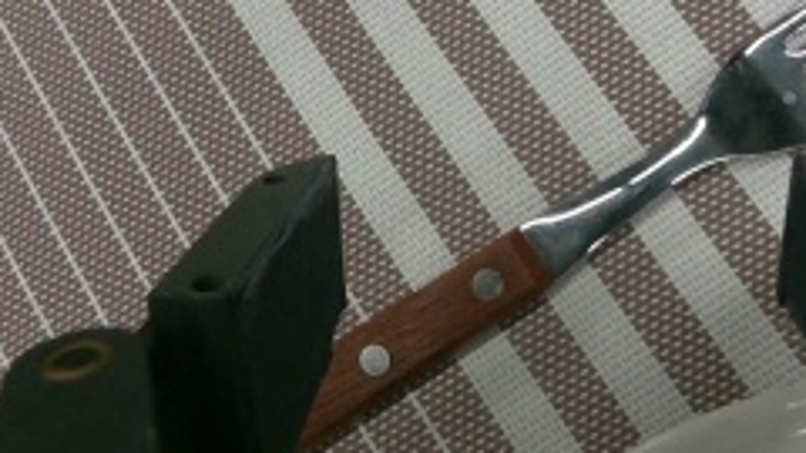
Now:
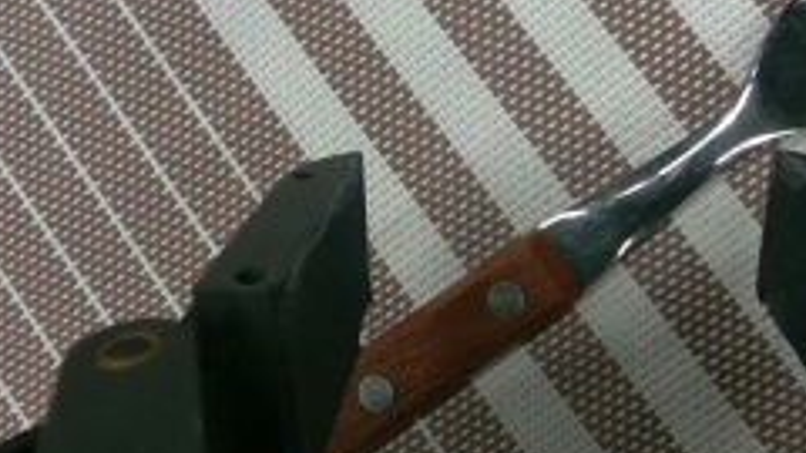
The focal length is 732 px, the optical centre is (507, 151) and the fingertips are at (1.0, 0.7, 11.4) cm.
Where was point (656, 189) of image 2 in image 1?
[620, 201]
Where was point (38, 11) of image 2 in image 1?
[68, 34]
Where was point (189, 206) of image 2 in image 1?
[172, 212]
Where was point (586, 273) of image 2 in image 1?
[556, 266]
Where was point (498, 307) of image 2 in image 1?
[481, 289]
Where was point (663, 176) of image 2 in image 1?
[626, 190]
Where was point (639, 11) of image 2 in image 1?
[612, 54]
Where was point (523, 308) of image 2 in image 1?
[502, 291]
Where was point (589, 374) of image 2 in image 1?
[558, 358]
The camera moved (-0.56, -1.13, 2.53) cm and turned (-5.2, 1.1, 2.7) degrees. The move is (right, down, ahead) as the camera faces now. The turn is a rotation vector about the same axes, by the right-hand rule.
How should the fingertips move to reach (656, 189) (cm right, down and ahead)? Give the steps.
Match in image 1: (620, 201)
Lens distortion: small
With the camera's turn undone = (620, 201) rotated by (5.2, -1.1, -2.7) degrees = (606, 129)
Parallax in y = 129 - 189 = -60 px
Pixels from centre = 129 - 151 = -22 px
Depth = (focal length * move down - pixels from centre * move ahead) / parallax = (732 * (-1.13) - (-22) * 2.53) / (-60) = (-827.16 - (-55.66)) / (-60) = -771.5 / (-60) = 12.9 cm
Right of the camera = (x - centre x) * depth / focal length = (656 - 507) * 12.9 / 732 = 2.6 cm
Down from the camera = (y - centre y) * depth / focal length = (189 - 151) * 12.9 / 732 = 0.7 cm
Offset = (right, down, depth) - fingertips = (2.6, 0.7, 12.9) - (1.0, 0.7, 11.4) = (1.6, 0.0, 1.5) cm
Would the fingertips close on that exact spot? maybe
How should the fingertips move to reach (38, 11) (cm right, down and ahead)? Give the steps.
Match in image 1: (68, 34)
Lens distortion: small
With the camera's turn undone = (68, 34) rotated by (5.2, -1.1, -2.7) degrees = (34, -15)
Parallax in y = -15 - 11 = -26 px
Pixels from centre = -15 - 151 = -166 px
Depth = (focal length * move down - pixels from centre * move ahead) / parallax = (732 * (-1.13) - (-166) * 2.53) / (-26) = (-827.16 - (-419.98)) / (-26) = -407.18 / (-26) = 15.7 cm
Right of the camera = (x - centre x) * depth / focal length = (38 - 507) * 15.7 / 732 = -10.1 cm
Down from the camera = (y - centre y) * depth / focal length = (11 - 151) * 15.7 / 732 = -3.0 cm
Offset = (right, down, depth) - fingertips = (-10.1, -3.0, 15.7) - (1.0, 0.7, 11.4) = (-11.1, -3.7, 4.3) cm
Would the fingertips close on that exact spot? no
